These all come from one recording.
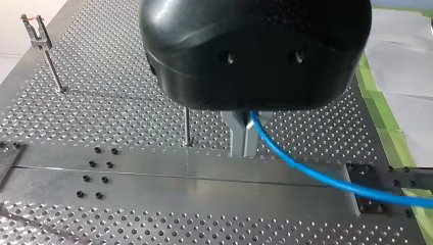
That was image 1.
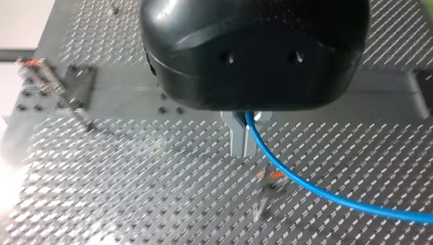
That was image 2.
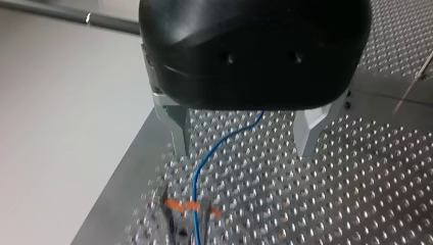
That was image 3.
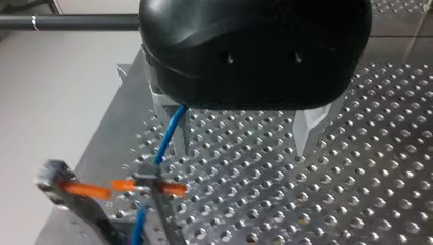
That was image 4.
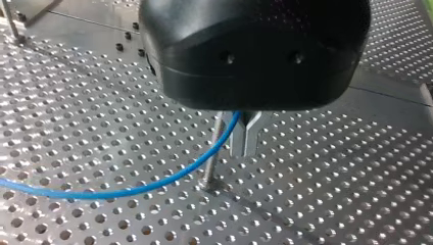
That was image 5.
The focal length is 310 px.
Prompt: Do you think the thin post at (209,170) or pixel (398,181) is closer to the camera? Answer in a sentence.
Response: Comparing the thin post at (209,170) and pixel (398,181), the smaller distance from the camera belongs to the thin post at (209,170).

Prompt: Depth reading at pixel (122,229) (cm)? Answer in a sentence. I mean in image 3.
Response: The camera's distance to pixel (122,229) comes out to 33.8 centimeters.

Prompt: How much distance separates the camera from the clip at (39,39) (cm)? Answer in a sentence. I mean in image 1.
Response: The camera's distance to the clip at (39,39) comes out to 57.1 centimeters.

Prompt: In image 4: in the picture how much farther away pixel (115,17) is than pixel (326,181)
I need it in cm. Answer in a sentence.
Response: Relative to the camera, pixel (115,17) is deeper than pixel (326,181) by 29.4 centimeters.

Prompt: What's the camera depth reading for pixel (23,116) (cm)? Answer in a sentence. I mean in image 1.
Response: Seen from the camera, pixel (23,116) lies at a depth of 60.5 centimeters.

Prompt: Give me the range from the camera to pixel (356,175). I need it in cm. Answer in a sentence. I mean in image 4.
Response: From the look of it, pixel (356,175) is 27.1 centimeters from the camera.

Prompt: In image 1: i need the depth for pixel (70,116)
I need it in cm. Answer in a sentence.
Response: The distance from the camera to pixel (70,116) is 61.2 centimeters.

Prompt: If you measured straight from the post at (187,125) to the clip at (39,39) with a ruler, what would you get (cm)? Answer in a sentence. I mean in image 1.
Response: The distance from the post at (187,125) to the clip at (39,39) is 31.7 centimeters.

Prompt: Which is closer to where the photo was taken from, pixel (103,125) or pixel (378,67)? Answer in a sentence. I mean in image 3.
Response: Depth-wise, of pixel (103,125) and pixel (378,67), the nearer is pixel (103,125).

